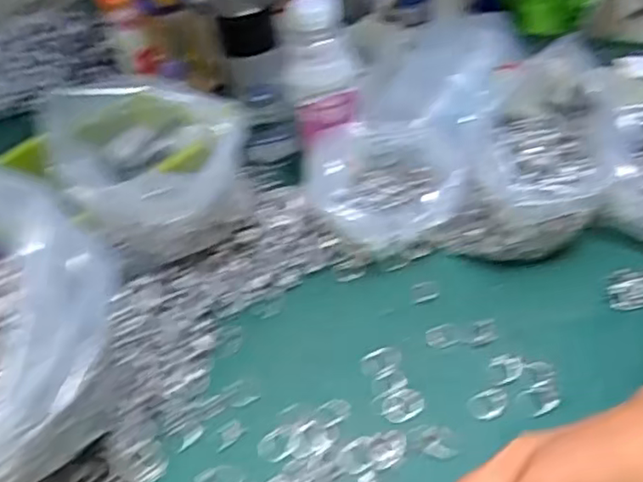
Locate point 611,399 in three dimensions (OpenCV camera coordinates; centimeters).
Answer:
(20.6, 11.2, 44.4)

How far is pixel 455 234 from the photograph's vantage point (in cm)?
57.2

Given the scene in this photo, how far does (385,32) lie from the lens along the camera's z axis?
2.759 ft

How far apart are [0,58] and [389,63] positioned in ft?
1.893

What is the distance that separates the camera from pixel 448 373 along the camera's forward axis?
0.481 m

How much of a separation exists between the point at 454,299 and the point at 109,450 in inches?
11.66

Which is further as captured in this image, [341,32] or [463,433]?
[341,32]

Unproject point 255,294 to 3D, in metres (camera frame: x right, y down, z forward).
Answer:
(-0.060, 0.049, 0.566)

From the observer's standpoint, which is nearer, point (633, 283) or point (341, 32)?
point (633, 283)

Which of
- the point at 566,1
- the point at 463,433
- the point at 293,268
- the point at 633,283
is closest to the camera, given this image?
the point at 463,433

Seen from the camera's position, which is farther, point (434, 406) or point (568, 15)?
point (568, 15)

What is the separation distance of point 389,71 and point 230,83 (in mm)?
204

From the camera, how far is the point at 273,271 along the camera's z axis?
584mm

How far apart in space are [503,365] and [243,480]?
0.689 ft

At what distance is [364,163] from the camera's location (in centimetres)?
61.2

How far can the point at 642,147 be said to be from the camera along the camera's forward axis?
58.0 cm

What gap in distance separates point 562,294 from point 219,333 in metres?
0.290

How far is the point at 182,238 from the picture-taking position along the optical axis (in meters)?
0.531

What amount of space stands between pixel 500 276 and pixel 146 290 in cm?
30.5

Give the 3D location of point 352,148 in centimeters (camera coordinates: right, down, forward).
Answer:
(3.0, -9.0, 60.3)

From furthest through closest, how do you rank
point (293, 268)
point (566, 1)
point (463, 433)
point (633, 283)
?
point (566, 1) → point (293, 268) → point (633, 283) → point (463, 433)

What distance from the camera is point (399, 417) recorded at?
457 mm

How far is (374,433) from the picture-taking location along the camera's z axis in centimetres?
44.8
